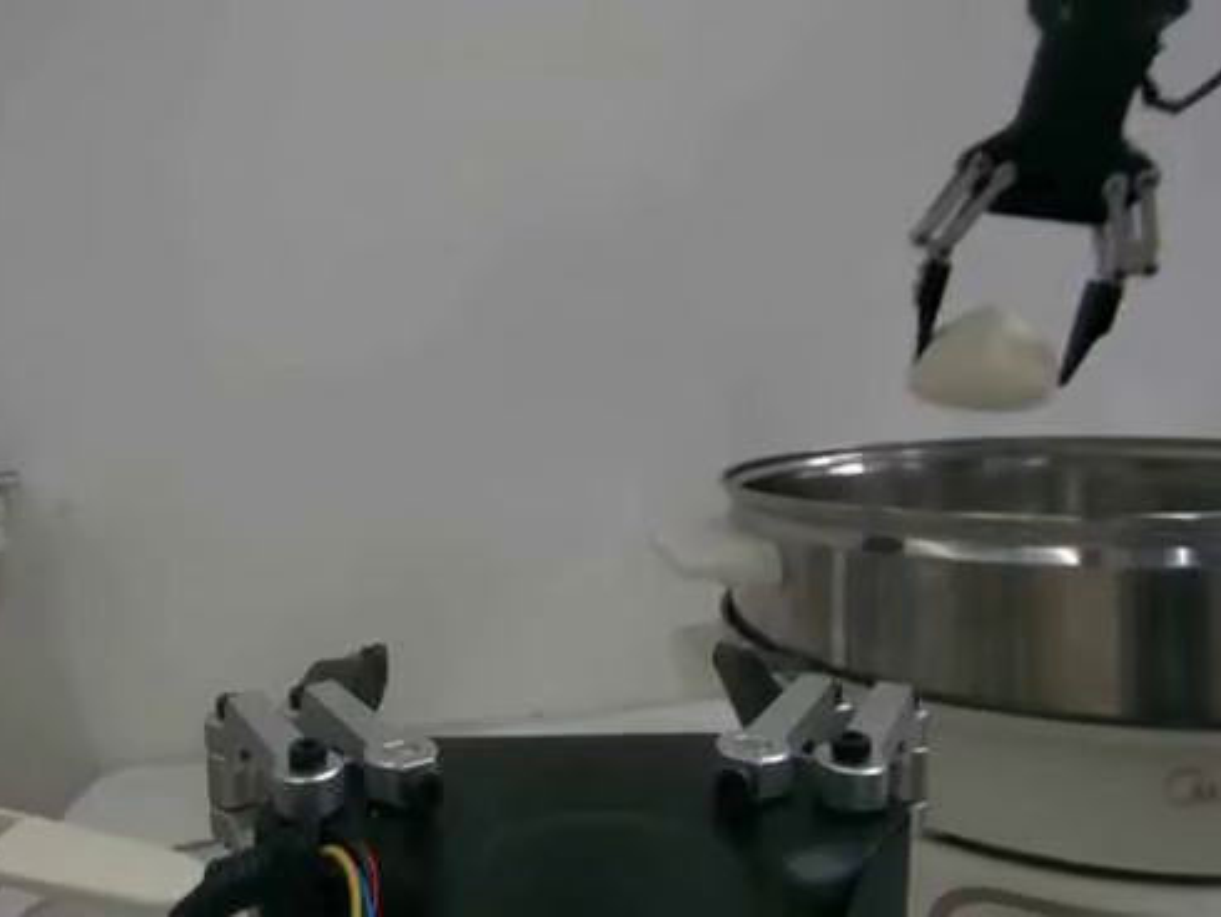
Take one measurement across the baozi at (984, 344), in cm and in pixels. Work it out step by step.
True size: about 5.8 cm
Opposite edges: (979, 409), (988, 307)
Apparent size = sqrt((988 - 979)^2 + (409 - 307)^2) = 102 px
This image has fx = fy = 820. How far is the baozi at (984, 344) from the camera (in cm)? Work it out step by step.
Distance from the camera = focal length * true size / apparent size = 820 * 5.8 / 102 = 46.6 cm
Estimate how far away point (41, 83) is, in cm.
60.2
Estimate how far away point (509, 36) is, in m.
0.623
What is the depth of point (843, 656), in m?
0.321
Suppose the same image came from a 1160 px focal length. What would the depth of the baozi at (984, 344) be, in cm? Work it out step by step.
Distance from the camera = focal length * true size / apparent size = 1160 * 5.8 / 102 = 66.0 cm
